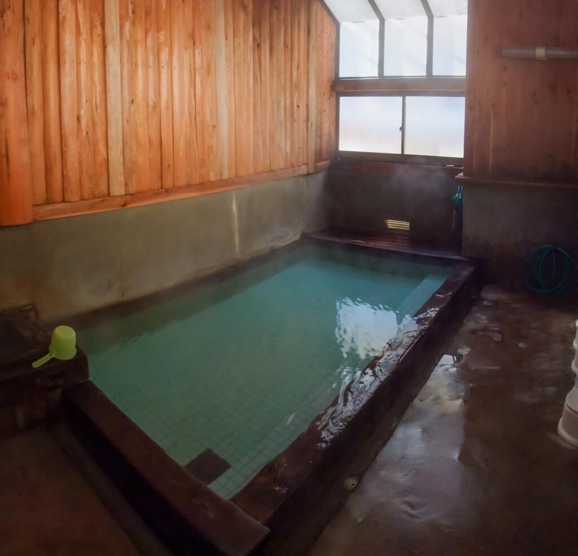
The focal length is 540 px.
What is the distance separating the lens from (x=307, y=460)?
2.39 meters

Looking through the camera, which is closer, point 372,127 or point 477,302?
point 477,302

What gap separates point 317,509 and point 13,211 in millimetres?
2739

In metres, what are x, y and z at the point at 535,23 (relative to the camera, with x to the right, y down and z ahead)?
(2.08, -2.14, 4.54)

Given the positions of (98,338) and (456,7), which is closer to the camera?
(98,338)

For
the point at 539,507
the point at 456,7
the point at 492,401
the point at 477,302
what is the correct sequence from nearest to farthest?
the point at 539,507 → the point at 492,401 → the point at 477,302 → the point at 456,7

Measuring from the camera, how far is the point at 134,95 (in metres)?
4.32

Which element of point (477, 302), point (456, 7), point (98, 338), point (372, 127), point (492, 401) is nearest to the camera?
point (492, 401)

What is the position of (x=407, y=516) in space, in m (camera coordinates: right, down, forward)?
(0.50, 1.01, 2.29)

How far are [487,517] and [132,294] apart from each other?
10.9 ft

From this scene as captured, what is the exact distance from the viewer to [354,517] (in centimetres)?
231

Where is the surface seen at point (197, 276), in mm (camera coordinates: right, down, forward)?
(-895, -19, 5258)

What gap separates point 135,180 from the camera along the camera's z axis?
14.7ft

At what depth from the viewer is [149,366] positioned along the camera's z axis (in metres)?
3.68

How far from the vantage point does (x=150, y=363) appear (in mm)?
3723

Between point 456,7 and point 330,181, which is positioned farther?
point 330,181

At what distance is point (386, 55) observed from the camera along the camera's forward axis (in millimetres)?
6562

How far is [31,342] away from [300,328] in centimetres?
199

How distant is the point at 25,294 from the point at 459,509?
3.13 metres

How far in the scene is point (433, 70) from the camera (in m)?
6.30

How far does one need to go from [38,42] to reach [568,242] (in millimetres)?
4495

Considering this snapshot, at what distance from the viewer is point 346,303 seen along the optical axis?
489cm

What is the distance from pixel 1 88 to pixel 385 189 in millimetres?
4632
